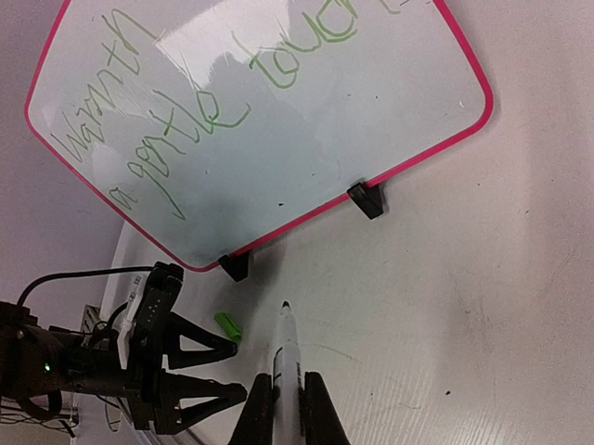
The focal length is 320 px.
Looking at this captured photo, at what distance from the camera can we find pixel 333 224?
11.04 inches

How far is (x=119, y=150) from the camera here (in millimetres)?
246

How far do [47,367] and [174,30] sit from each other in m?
0.24

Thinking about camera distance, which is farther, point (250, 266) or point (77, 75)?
point (250, 266)

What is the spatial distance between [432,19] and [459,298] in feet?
0.57

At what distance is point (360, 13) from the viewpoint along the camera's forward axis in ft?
0.49

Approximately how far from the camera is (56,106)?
0.726 feet

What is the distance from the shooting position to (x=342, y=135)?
0.686ft

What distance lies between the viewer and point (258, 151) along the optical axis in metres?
0.23

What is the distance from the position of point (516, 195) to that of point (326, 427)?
19.7cm

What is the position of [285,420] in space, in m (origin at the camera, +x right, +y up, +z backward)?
(-0.001, -0.051, -0.072)

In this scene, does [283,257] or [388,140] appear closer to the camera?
[388,140]

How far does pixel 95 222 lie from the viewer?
0.68 m

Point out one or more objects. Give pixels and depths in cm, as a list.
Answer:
- marker [284, 348]: 10.9 cm

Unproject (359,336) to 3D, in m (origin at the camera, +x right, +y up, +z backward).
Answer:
(0.052, -0.085, -0.229)

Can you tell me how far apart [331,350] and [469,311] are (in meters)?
0.11

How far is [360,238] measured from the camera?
0.26 metres

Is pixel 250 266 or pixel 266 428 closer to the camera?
pixel 266 428
